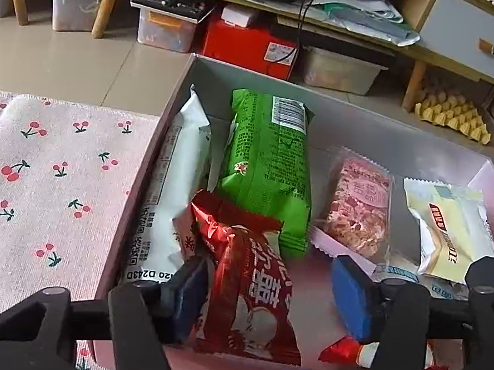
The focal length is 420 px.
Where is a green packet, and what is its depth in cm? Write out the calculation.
Location: (267, 162)
Endpoints: (222, 168), (309, 176)
Size in pixels = √((309 − 222)² + (176 − 168)²) = 87 px
True size ≈ 4.5 cm
Distance = focal length × true size ÷ size in pixels = 420 × 4.5 ÷ 87 = 21.7 cm
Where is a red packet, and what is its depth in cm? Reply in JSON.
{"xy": [250, 291], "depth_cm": 14.9}
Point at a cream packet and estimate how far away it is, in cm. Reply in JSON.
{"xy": [450, 229], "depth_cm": 24.2}
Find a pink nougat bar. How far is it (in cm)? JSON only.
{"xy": [358, 208], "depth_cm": 22.4}
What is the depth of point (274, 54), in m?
0.988
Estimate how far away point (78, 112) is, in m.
0.257
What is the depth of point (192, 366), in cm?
12.9
